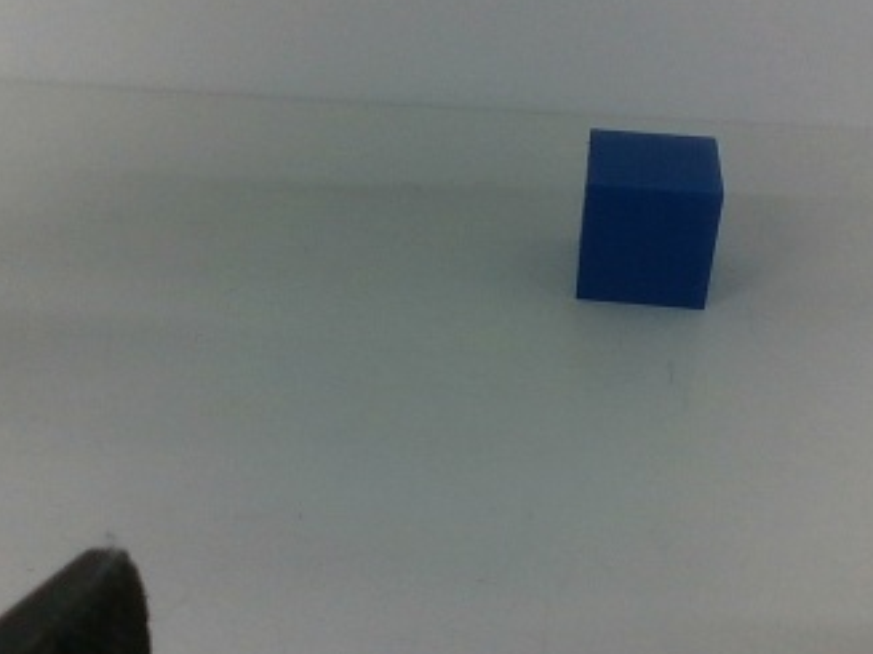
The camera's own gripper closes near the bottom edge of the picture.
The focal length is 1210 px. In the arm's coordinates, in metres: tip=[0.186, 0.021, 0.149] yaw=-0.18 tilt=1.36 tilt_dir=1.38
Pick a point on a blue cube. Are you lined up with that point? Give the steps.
Blue cube: pixel (652, 177)
Where the gripper would land if lowered straight down: below the image
Gap right in the image ≈ 0.070 m
Gap up in the image ≈ 0.324 m
Image right, in the arm's axes = (cos(yaw), sin(yaw)) = (cos(-0.18), sin(-0.18)) = (0.984, -0.179)
Image up, in the arm's axes = (-sin(yaw), cos(yaw)) = (0.179, 0.984)
Move = gap right × image right + gap up × image up = 0.070 × (0.984, -0.179) + 0.324 × (0.179, 0.984) = (0.127, 0.306) m
New position = tip + move = (0.186, 0.021) + (0.127, 0.306) = (0.313, 0.327) m
Length of the move = √(0.127² + 0.306²) = 0.331 m
Lined up (within 0.02 m)? 0.331 ≥ 0.02, so no
